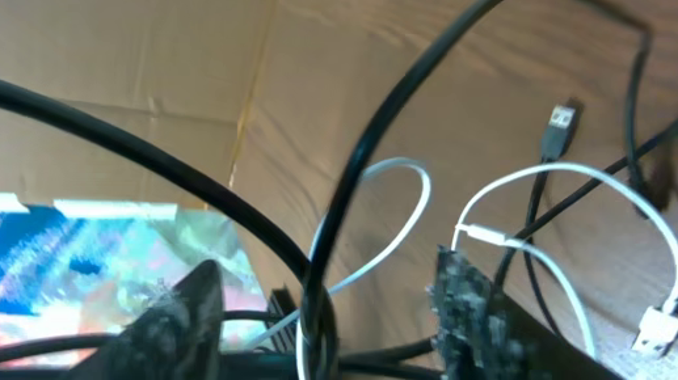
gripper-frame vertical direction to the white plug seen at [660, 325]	Down
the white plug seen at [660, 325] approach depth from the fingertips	0.093 m
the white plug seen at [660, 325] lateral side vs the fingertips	Right
